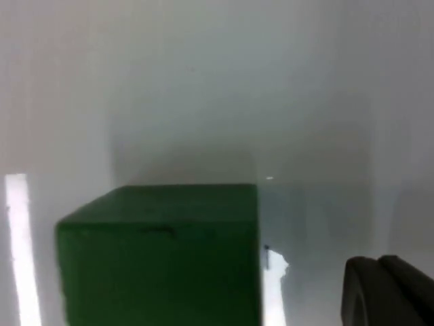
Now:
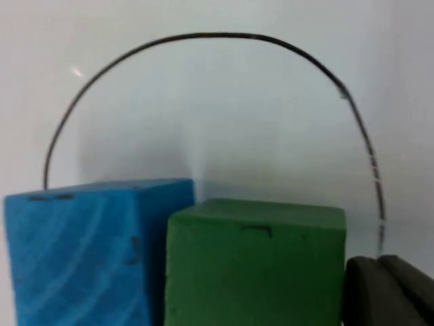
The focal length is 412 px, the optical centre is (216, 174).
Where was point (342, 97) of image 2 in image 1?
out of view
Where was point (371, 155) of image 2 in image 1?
out of view
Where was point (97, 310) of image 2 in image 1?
out of view
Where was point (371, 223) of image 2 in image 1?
out of view
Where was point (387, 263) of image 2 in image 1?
on the gripper
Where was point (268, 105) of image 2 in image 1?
out of view
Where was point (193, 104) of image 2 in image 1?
out of view
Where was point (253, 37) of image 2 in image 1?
out of view
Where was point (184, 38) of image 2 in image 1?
out of view
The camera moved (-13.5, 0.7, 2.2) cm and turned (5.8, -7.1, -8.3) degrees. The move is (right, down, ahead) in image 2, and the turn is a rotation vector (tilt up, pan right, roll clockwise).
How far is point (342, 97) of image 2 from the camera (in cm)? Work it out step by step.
Match in image 1: out of view, so can't triangulate
Depth by eye ≈ 15.1 cm
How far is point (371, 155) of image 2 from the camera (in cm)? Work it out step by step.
Match in image 1: out of view, so can't triangulate
Depth by eye ≈ 14.9 cm
